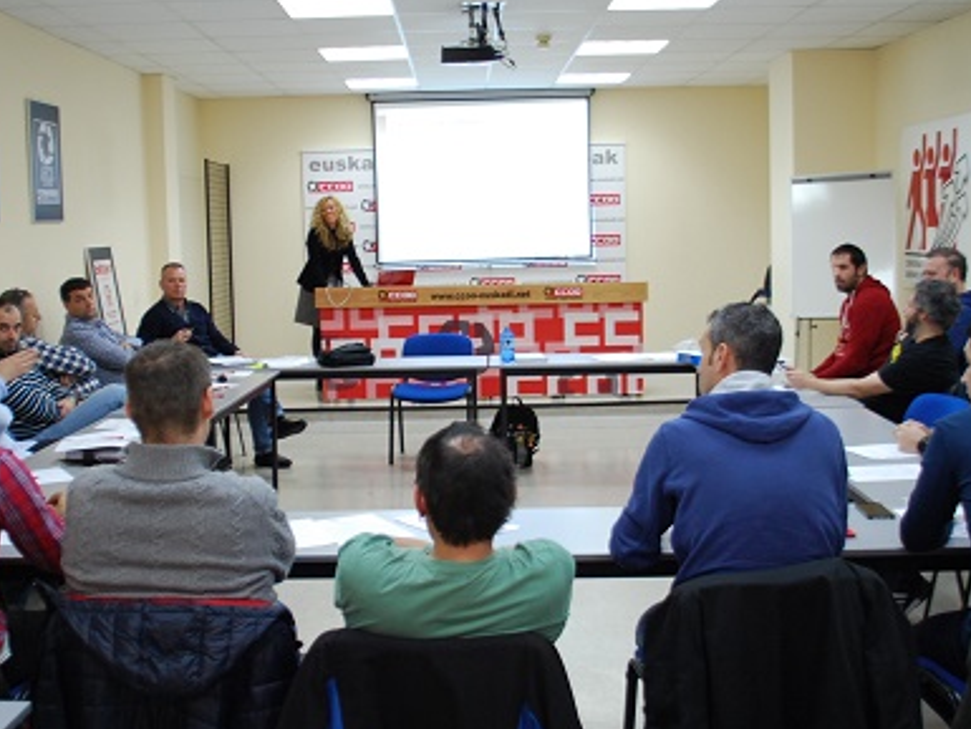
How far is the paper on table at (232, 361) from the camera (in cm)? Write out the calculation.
Opposite edges: (208, 362), (254, 362)
True size ~ 27.7 cm
Apparent size = 254 - 208 = 46 px
Focal length ~ 1100 px
Depth = focal length * true size / apparent size = 1100 * 27.7 / 46 = 662.4 cm
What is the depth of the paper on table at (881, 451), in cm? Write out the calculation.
Opposite edges: (850, 454), (916, 454)
True size ~ 21.8 cm
Apparent size = 916 - 850 = 66 px
Depth = focal length * true size / apparent size = 1100 * 21.8 / 66 = 363.3 cm
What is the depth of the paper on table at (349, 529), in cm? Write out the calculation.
Opposite edges: (293, 534), (424, 526)
True size ~ 35.0 cm
Apparent size = sqrt((424 - 293)**2 + (534 - 526)**2) = 131 px
Depth = focal length * true size / apparent size = 1100 * 35.0 / 131 = 293.9 cm
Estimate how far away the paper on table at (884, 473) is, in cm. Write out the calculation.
Opposite edges: (848, 474), (920, 471)
True size ~ 21.6 cm
Apparent size = sqrt((920 - 848)**2 + (474 - 471)**2) = 72 px
Depth = focal length * true size / apparent size = 1100 * 21.6 / 72 = 330.0 cm
